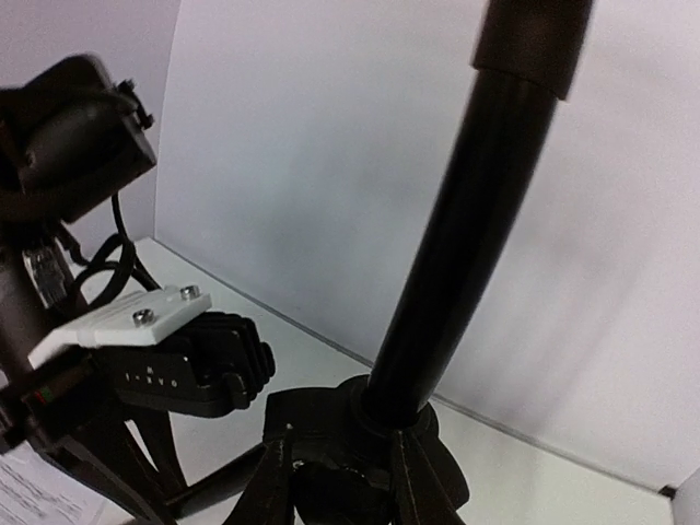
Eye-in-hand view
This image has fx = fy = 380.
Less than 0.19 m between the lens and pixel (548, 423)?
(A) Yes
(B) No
(B)
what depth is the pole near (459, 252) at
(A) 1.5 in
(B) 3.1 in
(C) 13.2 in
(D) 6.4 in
(B)
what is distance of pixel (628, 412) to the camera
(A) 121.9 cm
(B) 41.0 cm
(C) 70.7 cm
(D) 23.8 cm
(B)
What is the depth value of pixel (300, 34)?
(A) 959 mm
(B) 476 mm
(B)
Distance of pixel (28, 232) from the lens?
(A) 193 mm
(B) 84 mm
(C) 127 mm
(C)
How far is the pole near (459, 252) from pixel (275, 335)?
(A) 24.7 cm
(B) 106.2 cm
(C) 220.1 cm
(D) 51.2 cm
(D)
